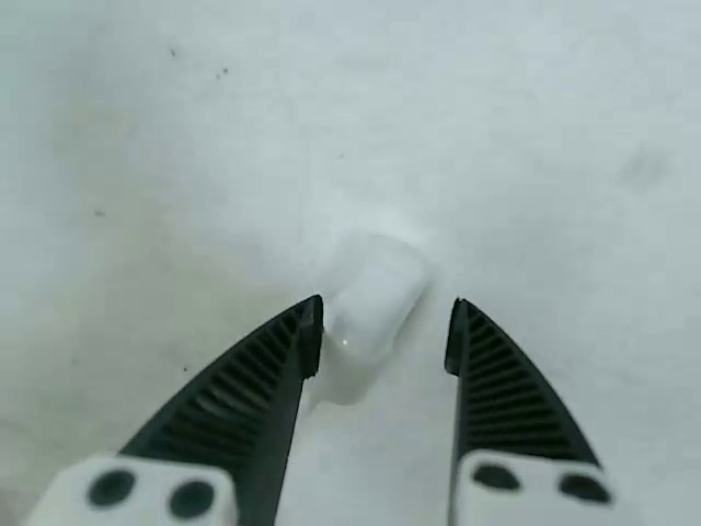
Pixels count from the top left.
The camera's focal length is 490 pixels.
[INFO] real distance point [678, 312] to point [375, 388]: 10 centimetres
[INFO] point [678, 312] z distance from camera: 15 centimetres
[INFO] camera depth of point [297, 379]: 12 centimetres
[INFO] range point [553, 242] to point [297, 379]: 8 centimetres
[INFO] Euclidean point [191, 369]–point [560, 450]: 12 centimetres
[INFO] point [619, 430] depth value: 17 centimetres
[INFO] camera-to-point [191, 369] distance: 16 centimetres
